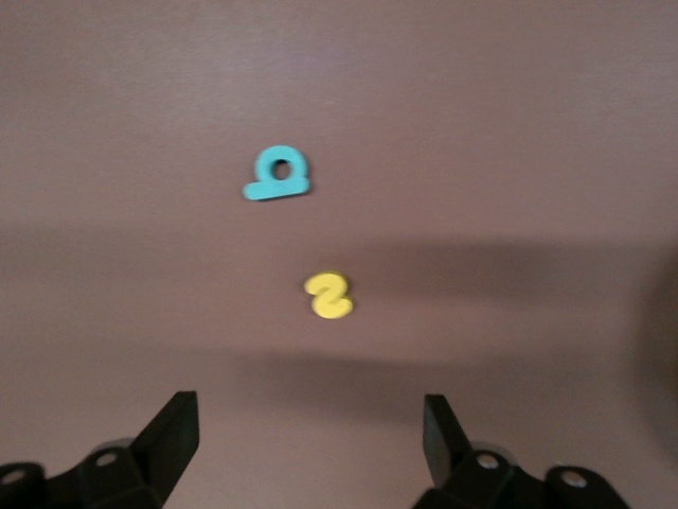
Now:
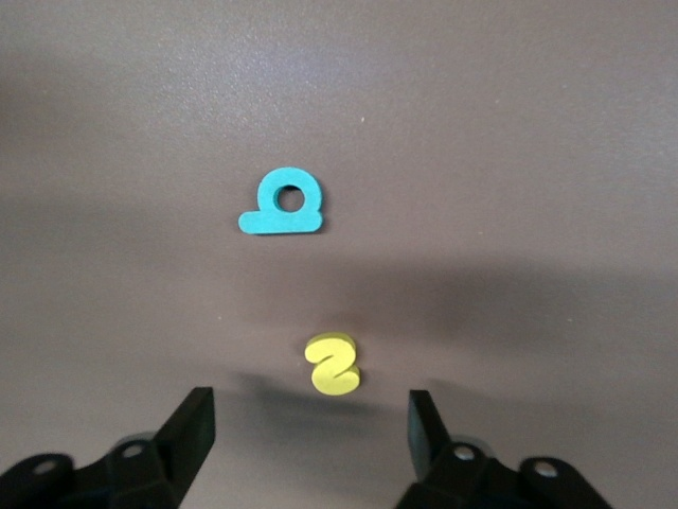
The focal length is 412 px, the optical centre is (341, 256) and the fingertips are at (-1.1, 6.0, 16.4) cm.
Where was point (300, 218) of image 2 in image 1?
[291, 184]
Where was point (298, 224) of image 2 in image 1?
[290, 188]
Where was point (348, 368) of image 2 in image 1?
[343, 296]
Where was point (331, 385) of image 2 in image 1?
[329, 310]
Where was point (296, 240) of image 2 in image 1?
[289, 201]
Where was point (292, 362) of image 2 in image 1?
[294, 295]
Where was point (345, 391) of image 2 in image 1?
[342, 315]
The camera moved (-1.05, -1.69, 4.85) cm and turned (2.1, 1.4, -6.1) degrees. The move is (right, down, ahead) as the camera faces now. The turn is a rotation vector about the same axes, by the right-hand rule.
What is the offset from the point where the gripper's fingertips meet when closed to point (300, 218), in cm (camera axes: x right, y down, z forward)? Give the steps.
Same point in image 1: (291, 184)
Lens distortion: small
With the camera's turn undone = (291, 184) rotated by (-2.1, -1.4, 6.1) degrees = (288, 194)
Shift in y = 194 - 218 = -24 px
Pixels from centre = 194 - 256 = -62 px
Depth = (focal length * move down - pixels from centre * move ahead) / shift = (412 * (-1.69) - (-62) * 4.85) / (-24) = (-696.28 - (-300.7)) / (-24) = -395.58 / (-24) = 16.5 cm
Right of the camera = (x - centre x) * depth / focal length = (300 - 341) * 16.5 / 412 = -1.6 cm
Down from the camera = (y - centre y) * depth / focal length = (218 - 256) * 16.5 / 412 = -1.5 cm
Offset = (right, down, depth) - fingertips = (-1.6, -1.5, 16.5) - (-1.1, 6.0, 16.4) = (-0.5, -7.5, 0.1) cm
Would closing now pinch that exact spot? no
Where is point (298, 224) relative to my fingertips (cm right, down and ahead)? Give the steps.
Same point in image 1: (290, 188)
Lens distortion: small
With the camera's turn undone = (290, 188) rotated by (-2.1, -1.4, 6.1) degrees = (287, 198)
Shift in y = 198 - 224 = -26 px
Pixels from centre = 198 - 256 = -58 px
Depth = (focal length * move down - pixels from centre * move ahead) / shift = (412 * (-1.69) - (-58) * 4.85) / (-26) = (-696.28 - (-281.3)) / (-26) = -414.98 / (-26) = 16.0 cm
Right of the camera = (x - centre x) * depth / focal length = (298 - 341) * 16.0 / 412 = -1.7 cm
Down from the camera = (y - centre y) * depth / focal length = (224 - 256) * 16.0 / 412 = -1.2 cm
Offset = (right, down, depth) - fingertips = (-1.7, -1.2, 16.0) - (-1.1, 6.0, 16.4) = (-0.6, -7.2, -0.4) cm
Would closing now pinch that exact spot? no
